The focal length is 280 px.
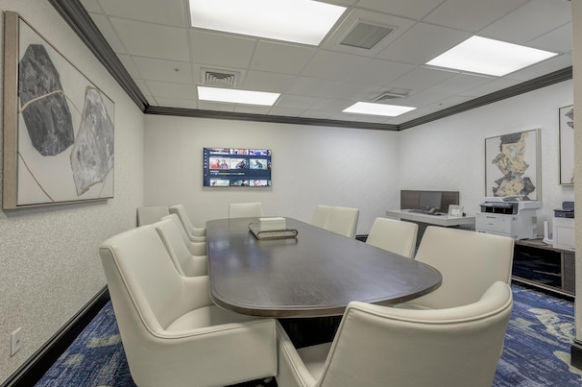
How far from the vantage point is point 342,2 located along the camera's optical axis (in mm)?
2177

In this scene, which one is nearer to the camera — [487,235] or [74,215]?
[487,235]

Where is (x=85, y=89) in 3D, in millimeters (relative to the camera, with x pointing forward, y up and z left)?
(2478, 904, 1790)

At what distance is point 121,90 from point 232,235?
103 inches

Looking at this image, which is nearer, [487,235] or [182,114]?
[487,235]

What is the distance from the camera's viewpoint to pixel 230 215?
4392mm

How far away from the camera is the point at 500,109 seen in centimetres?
404

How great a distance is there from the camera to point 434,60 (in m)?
3.13

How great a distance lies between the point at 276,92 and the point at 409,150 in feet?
10.9

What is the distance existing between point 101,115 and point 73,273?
154 cm

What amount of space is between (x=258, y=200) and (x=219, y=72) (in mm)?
2540

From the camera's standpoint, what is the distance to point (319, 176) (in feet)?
18.9

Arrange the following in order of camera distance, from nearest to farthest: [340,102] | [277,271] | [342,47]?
1. [277,271]
2. [342,47]
3. [340,102]

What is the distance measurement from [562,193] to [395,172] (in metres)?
3.11

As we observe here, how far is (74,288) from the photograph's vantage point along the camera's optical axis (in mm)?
2251

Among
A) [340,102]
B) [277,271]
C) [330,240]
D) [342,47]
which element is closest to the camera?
[277,271]

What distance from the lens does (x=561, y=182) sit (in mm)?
3275

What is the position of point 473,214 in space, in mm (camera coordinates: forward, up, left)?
(4465, -345, -2961)

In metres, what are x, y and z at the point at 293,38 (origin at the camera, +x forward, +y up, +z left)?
(2.71, 1.49, -0.02)

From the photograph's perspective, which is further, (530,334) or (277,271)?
(530,334)

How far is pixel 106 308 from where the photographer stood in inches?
110

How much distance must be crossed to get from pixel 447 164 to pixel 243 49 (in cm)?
403

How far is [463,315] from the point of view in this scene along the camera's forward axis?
0.55m
